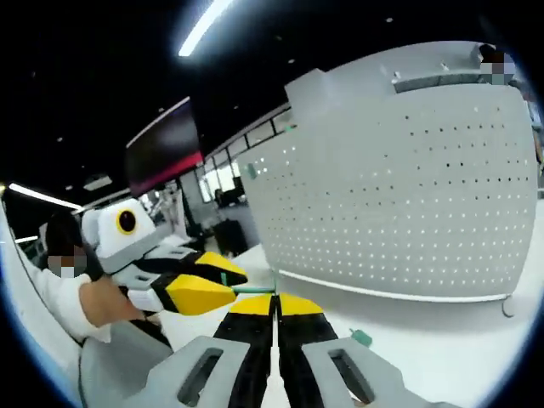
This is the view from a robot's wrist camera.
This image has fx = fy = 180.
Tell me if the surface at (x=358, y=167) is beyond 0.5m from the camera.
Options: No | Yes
No
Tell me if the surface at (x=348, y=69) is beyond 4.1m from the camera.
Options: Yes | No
No
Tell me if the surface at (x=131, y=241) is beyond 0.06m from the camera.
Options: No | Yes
Yes
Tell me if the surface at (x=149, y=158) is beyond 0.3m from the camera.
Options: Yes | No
Yes
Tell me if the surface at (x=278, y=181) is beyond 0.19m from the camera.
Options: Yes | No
Yes
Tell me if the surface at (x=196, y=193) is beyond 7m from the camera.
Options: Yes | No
No
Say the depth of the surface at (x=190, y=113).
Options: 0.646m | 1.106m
0.646m
